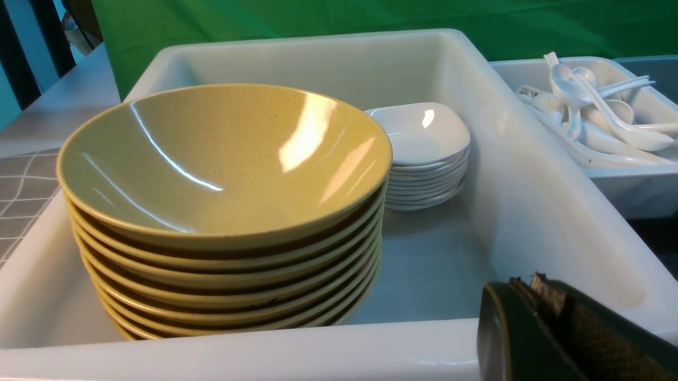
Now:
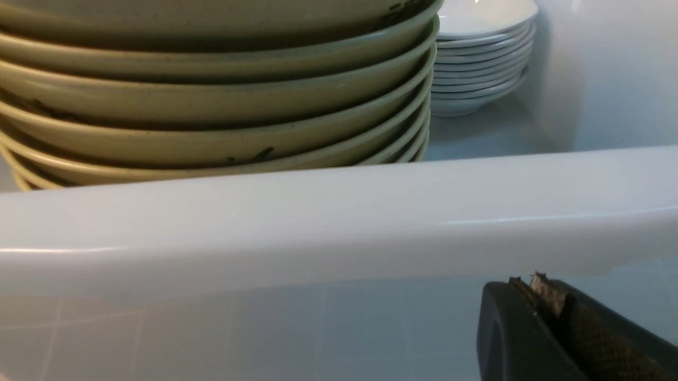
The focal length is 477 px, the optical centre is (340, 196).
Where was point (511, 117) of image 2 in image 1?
[454, 214]
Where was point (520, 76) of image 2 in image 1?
[458, 185]
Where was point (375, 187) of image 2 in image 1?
[337, 344]
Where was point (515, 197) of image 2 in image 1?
[408, 352]
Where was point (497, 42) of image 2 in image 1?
[438, 167]
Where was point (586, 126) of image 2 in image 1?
[501, 235]
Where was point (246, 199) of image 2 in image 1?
[268, 351]
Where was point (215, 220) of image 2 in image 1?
[252, 365]
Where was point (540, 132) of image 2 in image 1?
[473, 229]
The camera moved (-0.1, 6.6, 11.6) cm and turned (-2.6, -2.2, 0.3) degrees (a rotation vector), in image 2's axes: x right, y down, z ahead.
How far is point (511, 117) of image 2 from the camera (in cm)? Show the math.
Match in image 1: (454, 214)
Lens distortion: small
With the camera's turn undone = (454, 214) rotated by (2.6, 2.2, -0.3) degrees = (474, 192)
Shift in y = 192 − 117 = 75 px
Pixels from centre = 192 − 196 = -4 px
Depth = (focal length × move down − pixels from centre × move ahead) ÷ shift = (477 × 6.6 − (-4) × 11.6) ÷ 75 = (3148.2 − (-46.4)) ÷ 75 = 3194.6 ÷ 75 = 42.6 cm
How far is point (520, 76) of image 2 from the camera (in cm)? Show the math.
Match in image 1: (458, 185)
Lens distortion: small
With the camera's turn undone = (458, 185) rotated by (2.6, 2.2, -0.3) degrees = (478, 162)
Shift in y = 162 − 76 = 86 px
Pixels from centre = 162 − 196 = -34 px
Depth = (focal length × move down − pixels from centre × move ahead) ÷ shift = (477 × 6.6 − (-34) × 11.6) ÷ 86 = (3148.2 − (-394.4)) ÷ 86 = 3542.6 ÷ 86 = 41.2 cm
